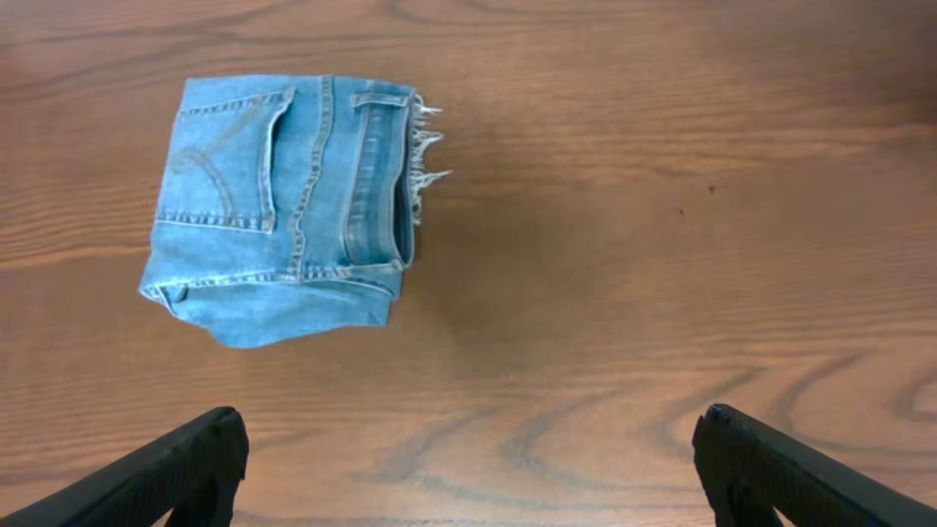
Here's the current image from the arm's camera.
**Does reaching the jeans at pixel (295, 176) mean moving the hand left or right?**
left

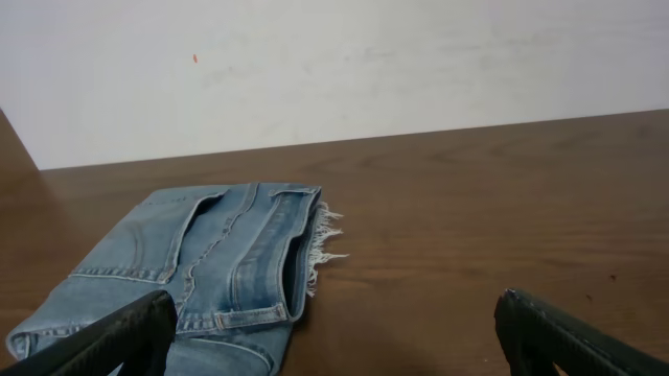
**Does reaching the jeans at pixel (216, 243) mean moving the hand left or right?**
left

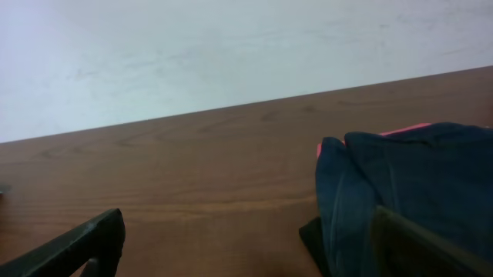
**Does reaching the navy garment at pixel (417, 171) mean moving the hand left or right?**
right

